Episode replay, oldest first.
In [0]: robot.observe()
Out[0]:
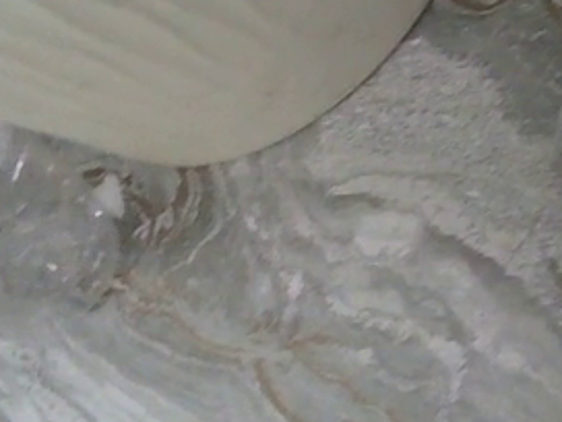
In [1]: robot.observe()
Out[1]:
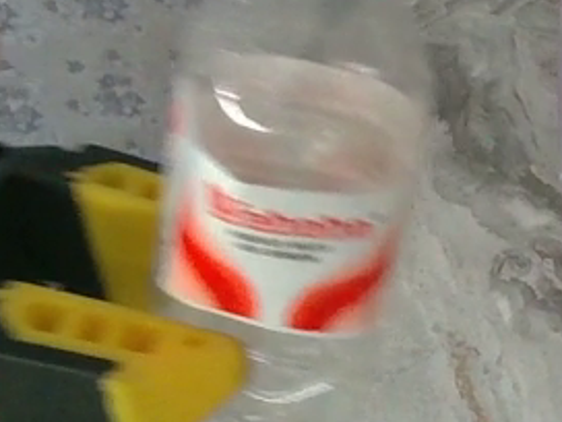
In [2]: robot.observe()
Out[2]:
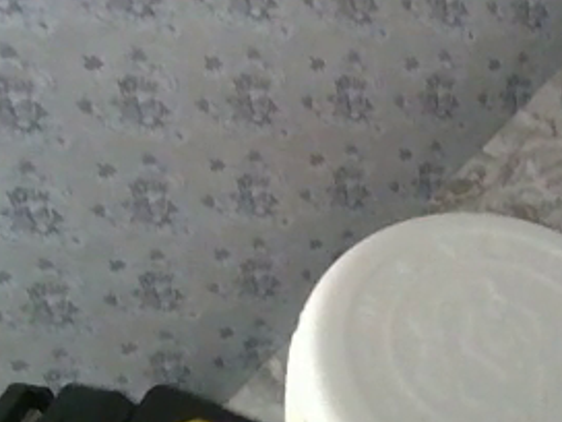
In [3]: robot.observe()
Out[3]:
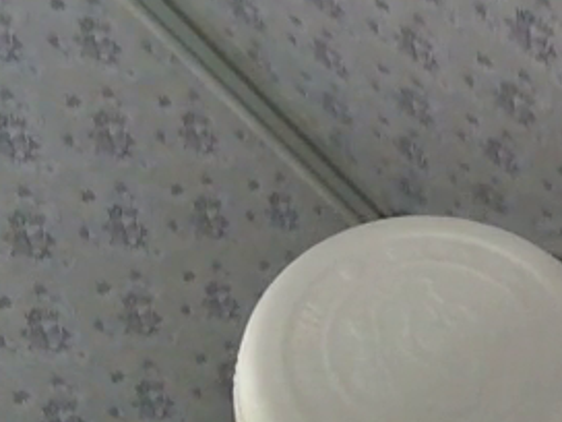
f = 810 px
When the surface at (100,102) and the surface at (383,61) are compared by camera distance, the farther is the surface at (100,102).
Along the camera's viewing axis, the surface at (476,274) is 2.7 inches out.
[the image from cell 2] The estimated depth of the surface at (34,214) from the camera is 25.3 inches.
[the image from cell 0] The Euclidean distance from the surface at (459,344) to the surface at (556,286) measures 1.3 inches.
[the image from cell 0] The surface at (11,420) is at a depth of 13.3 inches.
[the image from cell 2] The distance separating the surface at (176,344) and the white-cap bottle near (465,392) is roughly 27.7 inches.
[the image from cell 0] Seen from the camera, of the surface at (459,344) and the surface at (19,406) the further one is the surface at (19,406).
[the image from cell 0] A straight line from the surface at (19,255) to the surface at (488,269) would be 8.5 inches long.
